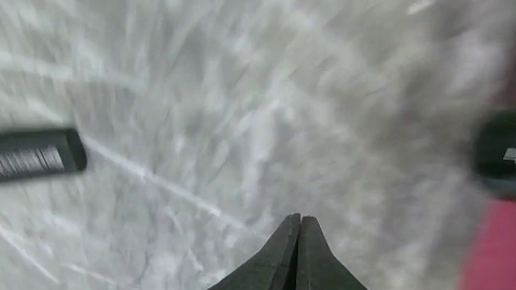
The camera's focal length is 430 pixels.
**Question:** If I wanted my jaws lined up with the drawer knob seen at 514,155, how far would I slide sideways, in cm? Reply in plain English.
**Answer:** The left/right gap between the gripper fingers and the drawer knob seen at 514,155 measures 6.5 cm to the right.

